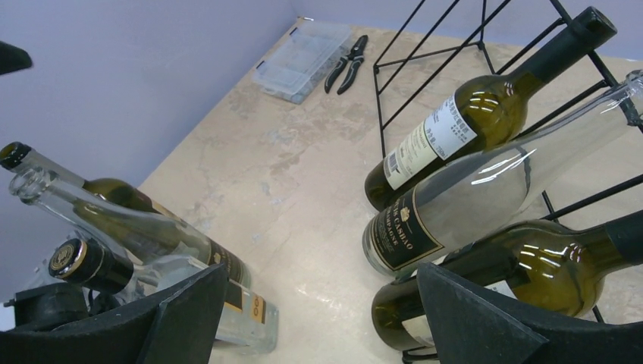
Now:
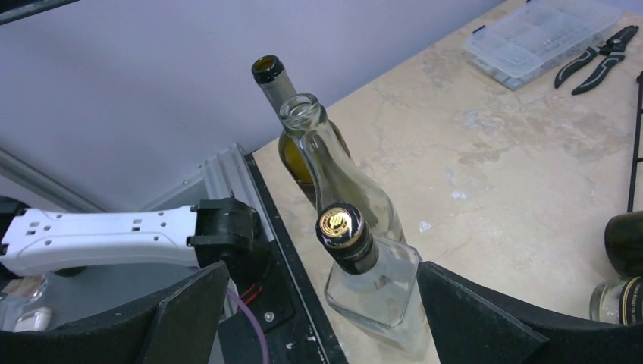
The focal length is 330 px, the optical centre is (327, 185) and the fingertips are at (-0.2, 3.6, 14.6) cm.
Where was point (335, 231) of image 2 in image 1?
[62, 263]
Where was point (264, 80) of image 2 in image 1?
[12, 165]
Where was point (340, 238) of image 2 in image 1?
[66, 267]
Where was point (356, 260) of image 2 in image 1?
[99, 280]
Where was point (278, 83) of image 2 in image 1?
[29, 163]
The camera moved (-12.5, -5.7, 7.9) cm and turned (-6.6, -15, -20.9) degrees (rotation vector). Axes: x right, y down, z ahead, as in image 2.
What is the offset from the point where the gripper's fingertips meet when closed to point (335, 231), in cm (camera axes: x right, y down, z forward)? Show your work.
Same point in image 1: (62, 263)
Lens distortion: small
Without the rotation = (62, 263) rotated by (6.6, 15, 20.9) degrees = (179, 146)
Shift in x = 179 - 335 = -156 px
Pixels from centre = 179 - 327 = -148 px
Depth = (focal length * move right - pixels from centre * move ahead) / shift = (330 * (-12.5) - (-148) * 7.9) / (-156) = (-4125 - (-1169.2)) / (-156) = -2955.8 / (-156) = 18.9 cm
Right of the camera = (x - centre x) * depth / focal length = (335 - 327) * 18.9 / 330 = 0.5 cm
Down from the camera = (y - centre y) * depth / focal length = (231 - 185) * 18.9 / 330 = 2.6 cm
Offset = (right, down, depth) - fingertips = (0.5, 2.6, 18.9) - (-0.2, 3.6, 14.6) = (0.7, -1.0, 4.3) cm
Is that point where the fingertips would close? no
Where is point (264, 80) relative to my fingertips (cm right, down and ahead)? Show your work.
Same point in image 1: (12, 165)
Lens distortion: small
Without the rotation = (12, 165) rotated by (6.6, 15, 20.9) degrees = (167, 52)
Shift in x = 167 - 264 = -97 px
Pixels from centre = 167 - 327 = -160 px
Depth = (focal length * move right - pixels from centre * move ahead) / shift = (330 * (-12.5) - (-160) * 7.9) / (-97) = (-4125 - (-1264)) / (-97) = -2861 / (-97) = 29.5 cm
Right of the camera = (x - centre x) * depth / focal length = (264 - 327) * 29.5 / 330 = -5.6 cm
Down from the camera = (y - centre y) * depth / focal length = (80 - 185) * 29.5 / 330 = -9.4 cm
Offset = (right, down, depth) - fingertips = (-5.6, -9.4, 29.5) - (-0.2, 3.6, 14.6) = (-5.4, -13.0, 14.9) cm
Is that point where the fingertips would close? no
